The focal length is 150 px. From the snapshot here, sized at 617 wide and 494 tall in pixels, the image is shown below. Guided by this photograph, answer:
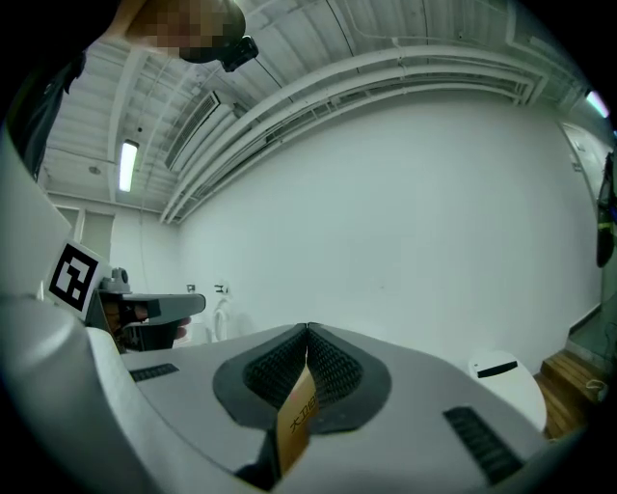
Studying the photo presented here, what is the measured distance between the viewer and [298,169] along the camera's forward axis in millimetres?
1293

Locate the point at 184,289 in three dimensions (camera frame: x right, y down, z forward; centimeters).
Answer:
(-255.1, 85.3, 239.3)

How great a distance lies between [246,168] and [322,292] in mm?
1670

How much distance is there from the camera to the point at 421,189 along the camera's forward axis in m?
0.80

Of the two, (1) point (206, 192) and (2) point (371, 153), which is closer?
(2) point (371, 153)

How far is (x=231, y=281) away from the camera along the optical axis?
1.59 meters

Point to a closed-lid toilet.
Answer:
(507,377)

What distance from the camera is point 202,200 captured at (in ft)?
6.81

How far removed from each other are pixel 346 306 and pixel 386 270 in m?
0.36

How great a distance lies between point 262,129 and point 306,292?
1.56 m

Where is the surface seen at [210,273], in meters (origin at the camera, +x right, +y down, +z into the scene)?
(-1.417, 0.363, 1.854)

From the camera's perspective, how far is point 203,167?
1552 millimetres

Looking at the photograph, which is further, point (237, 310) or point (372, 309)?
point (237, 310)

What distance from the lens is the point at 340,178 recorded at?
3.553ft

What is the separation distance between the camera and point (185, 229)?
8.559 feet

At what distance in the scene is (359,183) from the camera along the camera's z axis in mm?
1010

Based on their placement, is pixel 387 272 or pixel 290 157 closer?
pixel 387 272

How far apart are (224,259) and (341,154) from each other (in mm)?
1760
